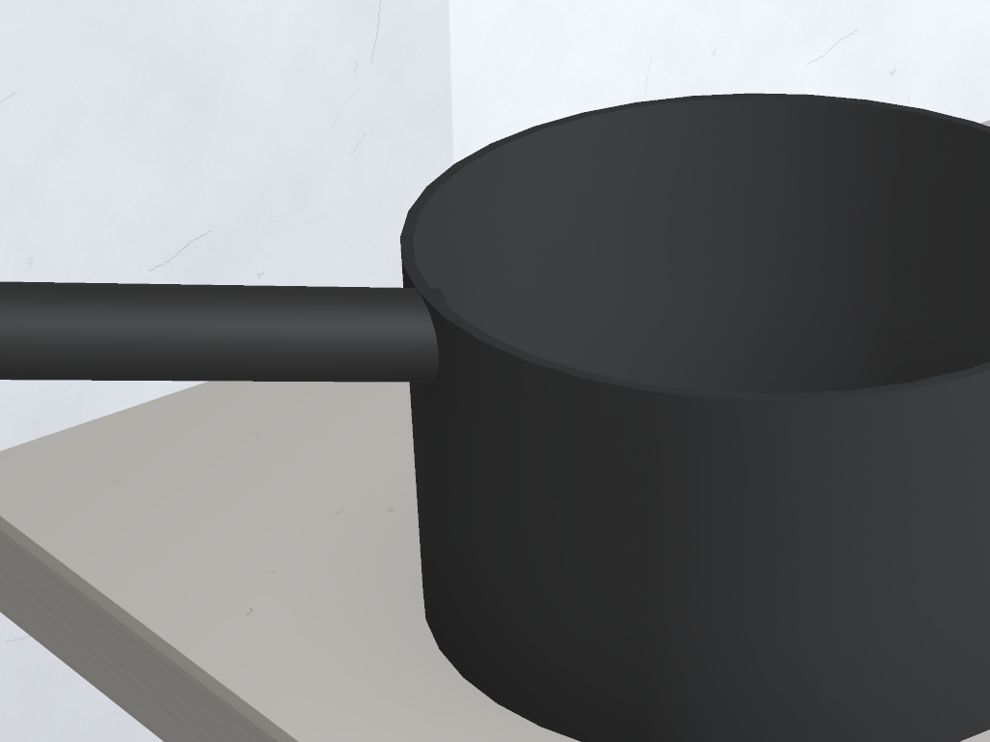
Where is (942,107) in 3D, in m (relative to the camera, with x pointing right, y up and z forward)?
(0.192, 0.113, 1.649)

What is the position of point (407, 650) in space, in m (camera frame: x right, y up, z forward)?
(-0.021, -0.067, 0.914)

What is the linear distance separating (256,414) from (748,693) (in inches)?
8.54

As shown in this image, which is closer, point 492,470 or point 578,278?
point 492,470

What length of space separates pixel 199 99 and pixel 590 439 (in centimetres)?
59.9

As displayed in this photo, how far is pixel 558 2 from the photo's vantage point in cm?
149.8

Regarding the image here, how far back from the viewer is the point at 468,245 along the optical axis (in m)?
0.94

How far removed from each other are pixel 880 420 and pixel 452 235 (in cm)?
15.0

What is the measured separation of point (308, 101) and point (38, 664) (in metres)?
0.24

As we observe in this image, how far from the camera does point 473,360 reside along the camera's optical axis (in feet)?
2.80

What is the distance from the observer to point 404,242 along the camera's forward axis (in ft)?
2.93

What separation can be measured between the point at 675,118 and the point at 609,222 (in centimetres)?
3.1

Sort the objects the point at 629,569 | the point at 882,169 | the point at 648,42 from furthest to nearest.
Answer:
the point at 648,42 > the point at 882,169 > the point at 629,569

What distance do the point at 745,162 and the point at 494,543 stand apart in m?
0.15

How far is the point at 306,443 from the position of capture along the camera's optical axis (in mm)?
1010

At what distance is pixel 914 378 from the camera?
0.99 metres

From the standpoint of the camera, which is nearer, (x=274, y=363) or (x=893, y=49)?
(x=274, y=363)

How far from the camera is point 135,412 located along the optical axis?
1.03 metres

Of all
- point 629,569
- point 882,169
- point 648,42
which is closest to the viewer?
point 629,569

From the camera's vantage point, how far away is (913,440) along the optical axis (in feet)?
2.72

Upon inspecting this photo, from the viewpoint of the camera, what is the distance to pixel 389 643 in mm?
917

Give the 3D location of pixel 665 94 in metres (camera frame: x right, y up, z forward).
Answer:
(0.069, 0.112, 1.549)
